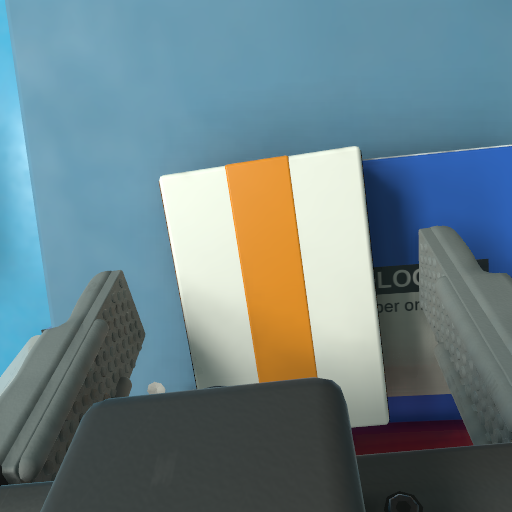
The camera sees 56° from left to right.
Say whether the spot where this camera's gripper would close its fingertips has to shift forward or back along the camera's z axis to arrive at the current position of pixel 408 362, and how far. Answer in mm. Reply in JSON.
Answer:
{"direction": "forward", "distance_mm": 52}

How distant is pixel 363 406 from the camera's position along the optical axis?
0.16 metres

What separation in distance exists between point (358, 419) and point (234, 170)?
0.09 metres

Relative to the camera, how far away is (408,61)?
21.4 centimetres

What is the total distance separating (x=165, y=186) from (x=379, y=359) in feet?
0.30

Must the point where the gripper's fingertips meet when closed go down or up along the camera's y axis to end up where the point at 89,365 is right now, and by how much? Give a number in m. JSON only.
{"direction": "down", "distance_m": 0.018}

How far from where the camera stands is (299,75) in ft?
0.72

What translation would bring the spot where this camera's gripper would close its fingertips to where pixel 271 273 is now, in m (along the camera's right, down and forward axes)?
(0.000, -0.004, -0.001)

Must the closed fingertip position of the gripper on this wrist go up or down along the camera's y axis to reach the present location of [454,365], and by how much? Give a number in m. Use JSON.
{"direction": "down", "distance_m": 0.019}

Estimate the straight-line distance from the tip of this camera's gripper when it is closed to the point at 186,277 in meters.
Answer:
0.03

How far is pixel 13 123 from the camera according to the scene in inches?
43.71

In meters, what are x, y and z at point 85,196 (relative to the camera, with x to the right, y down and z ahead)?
(-0.085, -0.030, 0.237)

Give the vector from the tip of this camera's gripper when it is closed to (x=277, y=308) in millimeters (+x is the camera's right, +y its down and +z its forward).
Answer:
(2, 8, 1)

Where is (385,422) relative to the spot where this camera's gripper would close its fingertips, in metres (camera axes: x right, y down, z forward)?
(0.039, 0.047, 0.005)

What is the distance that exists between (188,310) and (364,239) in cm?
6.3

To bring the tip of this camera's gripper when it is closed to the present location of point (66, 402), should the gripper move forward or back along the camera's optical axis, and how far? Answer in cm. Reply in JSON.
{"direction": "back", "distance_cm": 5.0}

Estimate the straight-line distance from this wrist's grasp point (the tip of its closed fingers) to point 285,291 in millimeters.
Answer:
5

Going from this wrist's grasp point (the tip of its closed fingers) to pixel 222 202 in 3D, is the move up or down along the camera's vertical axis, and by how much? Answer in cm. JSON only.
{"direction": "up", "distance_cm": 2.7}

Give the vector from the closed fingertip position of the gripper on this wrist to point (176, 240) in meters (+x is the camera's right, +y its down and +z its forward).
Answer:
(-0.032, -0.015, 0.000)

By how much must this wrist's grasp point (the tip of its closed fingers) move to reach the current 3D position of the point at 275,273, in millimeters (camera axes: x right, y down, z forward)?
(1, -4, -1)
